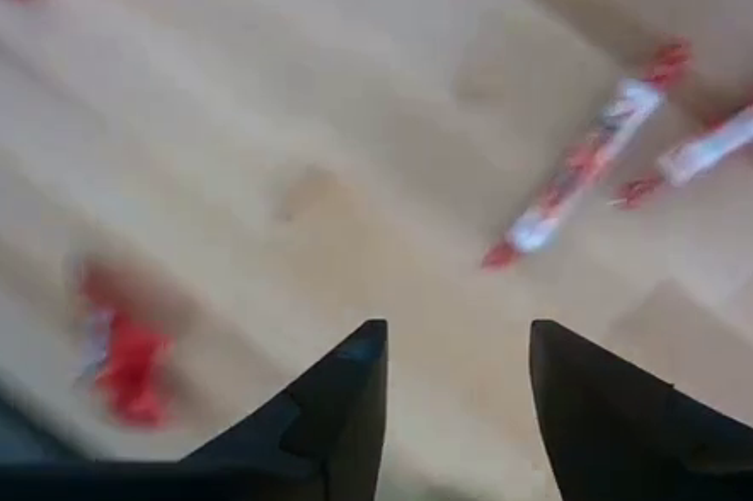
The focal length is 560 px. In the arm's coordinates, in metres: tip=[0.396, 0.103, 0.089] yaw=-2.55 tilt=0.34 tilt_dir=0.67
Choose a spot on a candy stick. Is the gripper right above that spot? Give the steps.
Candy stick: at (590, 157)
Going straight down, the gripper lands at: (540, 214)
Gap right in the image ~ 0.014 m
Gap up in the image ~ 0.021 m
Image right, in the arm's axes = (cos(yaw), sin(yaw)) = (cos(-2.55), sin(-2.55)) = (-0.830, -0.558)
Image up, in the arm's axes = (-sin(yaw), cos(yaw)) = (0.558, -0.830)
Move = gap right * image right + gap up * image up = 0.014 * (-0.830, -0.558) + 0.021 * (0.558, -0.830) = (0.000, -0.025) m
Goal = tip + move = (0.396, 0.103) + (0.000, -0.025) = (0.396, 0.078) m
Length of the move = sqrt(0.000**2 + (-0.025)**2) = 0.025 m
Lined up (within 0.02 m)? 0.025 >= 0.02, so no
